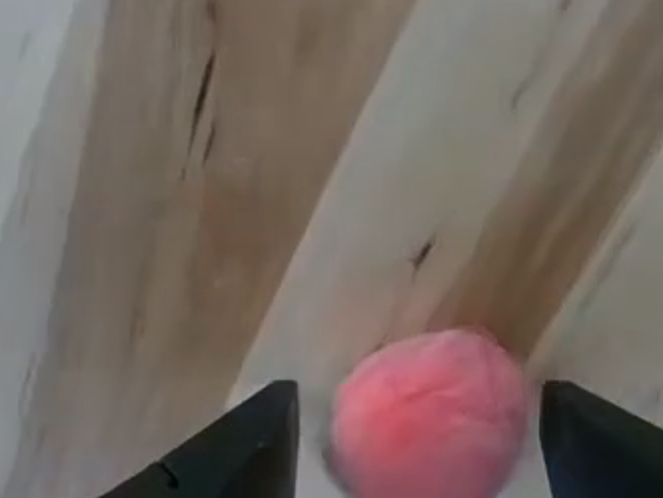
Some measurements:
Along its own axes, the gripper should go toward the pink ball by 0.1 centimetres left and 0.9 centimetres up.
